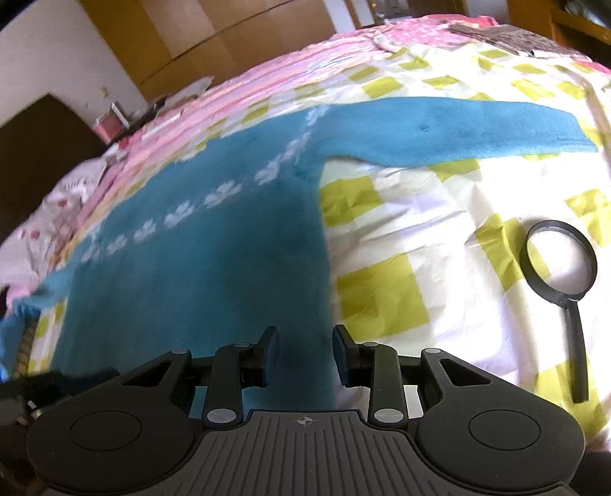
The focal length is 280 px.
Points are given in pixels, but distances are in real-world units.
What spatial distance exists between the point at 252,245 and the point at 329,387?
0.145 meters

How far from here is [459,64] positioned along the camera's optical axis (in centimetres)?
35.3

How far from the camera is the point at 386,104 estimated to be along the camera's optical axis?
11.64 inches

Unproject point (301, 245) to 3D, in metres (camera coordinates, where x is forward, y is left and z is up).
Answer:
(0.227, 0.004, 0.015)

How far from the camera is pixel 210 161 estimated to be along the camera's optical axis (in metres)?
0.412

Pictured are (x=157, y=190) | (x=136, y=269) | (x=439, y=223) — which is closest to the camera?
(x=439, y=223)

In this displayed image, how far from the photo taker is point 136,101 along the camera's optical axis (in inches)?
71.26

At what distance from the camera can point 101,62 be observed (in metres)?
1.363

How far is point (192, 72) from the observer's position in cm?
181.6

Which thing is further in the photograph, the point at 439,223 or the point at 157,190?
the point at 157,190

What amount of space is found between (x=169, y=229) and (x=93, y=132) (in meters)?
1.538

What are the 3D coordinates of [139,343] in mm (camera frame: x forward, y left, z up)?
(237, 162, -77)

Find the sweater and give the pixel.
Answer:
(214,275)

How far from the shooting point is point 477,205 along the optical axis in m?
0.188

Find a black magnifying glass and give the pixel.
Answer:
[561, 275]

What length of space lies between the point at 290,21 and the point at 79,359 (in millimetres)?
2393

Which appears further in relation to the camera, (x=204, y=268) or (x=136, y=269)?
(x=136, y=269)

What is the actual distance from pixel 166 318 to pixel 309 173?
0.197 metres

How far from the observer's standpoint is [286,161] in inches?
11.70
